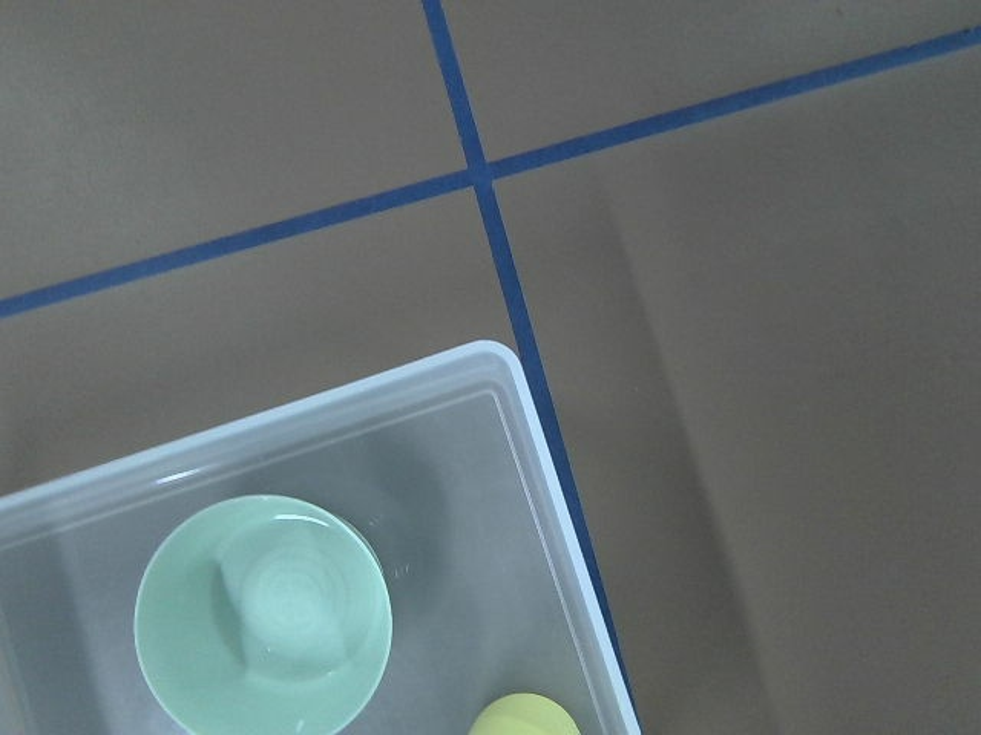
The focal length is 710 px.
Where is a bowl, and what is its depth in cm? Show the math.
Location: (262, 614)
Opposite edges: (135, 614), (391, 614)
Size in the image = 391 - 135 = 256 px
Actual size: about 12.3 cm
Distance = focal length * actual size / size in the image = 710 * 12.3 / 256 = 34.1 cm
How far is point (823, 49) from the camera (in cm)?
37.1
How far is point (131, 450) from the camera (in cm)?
37.7
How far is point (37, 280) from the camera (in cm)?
38.3
